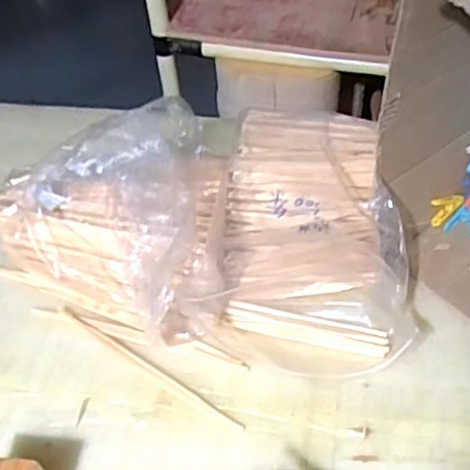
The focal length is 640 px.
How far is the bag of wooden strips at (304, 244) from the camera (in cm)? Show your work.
Edge pixels: (315, 114), (315, 377)
Real size: about 28.5 cm
Apparent size = 377 - 114 = 263 px
Depth = focal length * real size / apparent size = 640 * 28.5 / 263 = 69.4 cm
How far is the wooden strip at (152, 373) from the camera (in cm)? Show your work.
Edge pixels: (60, 308), (240, 429)
Real size: about 21.7 cm
Apparent size = sqrt((240 - 60)^2 + (429 - 308)^2) = 217 px
Depth = focal length * real size / apparent size = 640 * 21.7 / 217 = 64.0 cm
